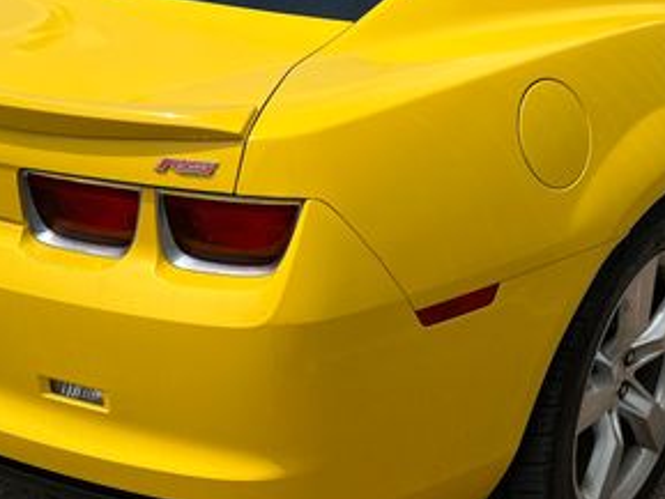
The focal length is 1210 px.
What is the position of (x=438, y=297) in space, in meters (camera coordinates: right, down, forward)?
(0.17, 0.08, 1.97)

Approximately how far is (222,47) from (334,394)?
0.69 m

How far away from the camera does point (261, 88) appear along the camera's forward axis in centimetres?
198

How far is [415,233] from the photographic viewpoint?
6.32ft

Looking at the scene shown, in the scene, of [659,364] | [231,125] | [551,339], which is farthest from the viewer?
[659,364]

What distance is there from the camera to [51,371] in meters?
2.01

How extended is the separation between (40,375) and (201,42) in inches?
26.4

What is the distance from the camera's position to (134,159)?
6.22 feet

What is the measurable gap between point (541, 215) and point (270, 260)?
52 centimetres

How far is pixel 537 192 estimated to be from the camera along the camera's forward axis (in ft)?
6.91

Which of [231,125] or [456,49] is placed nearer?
[231,125]

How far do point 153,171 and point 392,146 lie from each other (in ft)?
1.25

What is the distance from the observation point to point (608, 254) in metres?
2.29

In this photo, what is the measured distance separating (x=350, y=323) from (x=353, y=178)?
22cm

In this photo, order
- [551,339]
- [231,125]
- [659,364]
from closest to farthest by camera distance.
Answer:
[231,125] → [551,339] → [659,364]

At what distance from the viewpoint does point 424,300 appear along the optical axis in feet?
6.40

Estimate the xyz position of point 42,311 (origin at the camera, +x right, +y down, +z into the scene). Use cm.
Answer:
(-47, 10, 197)

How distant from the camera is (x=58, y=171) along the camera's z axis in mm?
1948

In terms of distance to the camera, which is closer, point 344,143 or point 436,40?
point 344,143

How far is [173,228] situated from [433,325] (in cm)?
45

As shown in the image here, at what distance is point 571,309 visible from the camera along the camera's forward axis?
2.22m

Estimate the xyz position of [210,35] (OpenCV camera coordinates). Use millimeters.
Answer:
(-228, -401, 2264)
